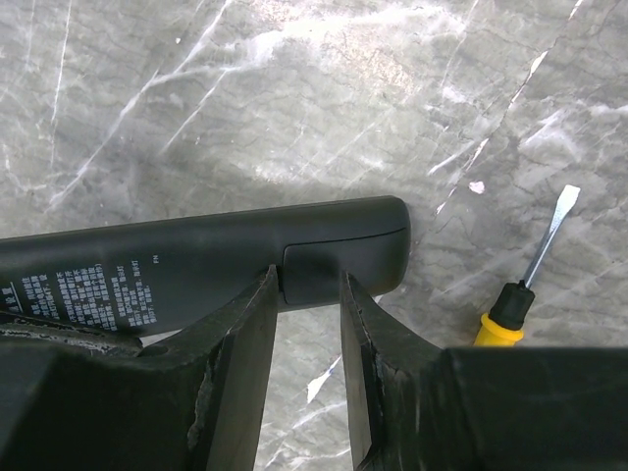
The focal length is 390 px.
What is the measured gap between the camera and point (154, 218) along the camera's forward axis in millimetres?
222

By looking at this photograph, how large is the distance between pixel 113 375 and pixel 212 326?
0.051 meters

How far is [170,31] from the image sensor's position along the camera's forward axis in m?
0.196

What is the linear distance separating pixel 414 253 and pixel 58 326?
0.496 ft

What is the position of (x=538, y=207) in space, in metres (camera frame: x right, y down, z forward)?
(0.098, -0.012, 0.174)

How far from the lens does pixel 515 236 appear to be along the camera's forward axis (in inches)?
7.03

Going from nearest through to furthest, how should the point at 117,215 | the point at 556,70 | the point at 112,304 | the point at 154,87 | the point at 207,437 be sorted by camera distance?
the point at 207,437 < the point at 112,304 < the point at 556,70 < the point at 154,87 < the point at 117,215

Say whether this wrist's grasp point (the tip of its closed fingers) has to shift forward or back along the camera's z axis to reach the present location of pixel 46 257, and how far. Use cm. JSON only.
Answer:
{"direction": "back", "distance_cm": 1.9}

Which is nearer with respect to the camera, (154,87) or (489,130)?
(489,130)

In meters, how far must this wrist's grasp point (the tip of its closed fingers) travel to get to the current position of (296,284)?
0.009

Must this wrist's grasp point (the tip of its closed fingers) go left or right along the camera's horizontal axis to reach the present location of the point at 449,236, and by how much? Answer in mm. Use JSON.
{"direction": "right", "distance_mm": 67}

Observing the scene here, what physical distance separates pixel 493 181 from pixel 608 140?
0.048 metres

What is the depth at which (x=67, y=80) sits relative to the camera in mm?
216

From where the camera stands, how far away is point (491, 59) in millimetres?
165

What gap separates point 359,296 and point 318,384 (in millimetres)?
127

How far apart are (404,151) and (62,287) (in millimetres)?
149

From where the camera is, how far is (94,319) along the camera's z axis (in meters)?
0.139

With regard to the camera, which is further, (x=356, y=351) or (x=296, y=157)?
(x=296, y=157)

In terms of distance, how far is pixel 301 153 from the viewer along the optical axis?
0.194 m

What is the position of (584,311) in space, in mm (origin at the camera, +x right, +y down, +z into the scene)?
(123, 36, 179)

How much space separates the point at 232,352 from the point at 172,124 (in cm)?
16.2

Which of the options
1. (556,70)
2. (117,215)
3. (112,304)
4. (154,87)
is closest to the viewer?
(112,304)

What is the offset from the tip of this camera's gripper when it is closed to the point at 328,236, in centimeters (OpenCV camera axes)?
(0.8, -1.7, 0.6)

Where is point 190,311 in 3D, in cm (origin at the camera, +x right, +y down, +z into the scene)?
(-5.1, 3.0, 15.0)

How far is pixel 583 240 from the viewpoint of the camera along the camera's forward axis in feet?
0.565

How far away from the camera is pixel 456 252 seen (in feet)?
0.612

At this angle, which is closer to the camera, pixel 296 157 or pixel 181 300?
pixel 181 300
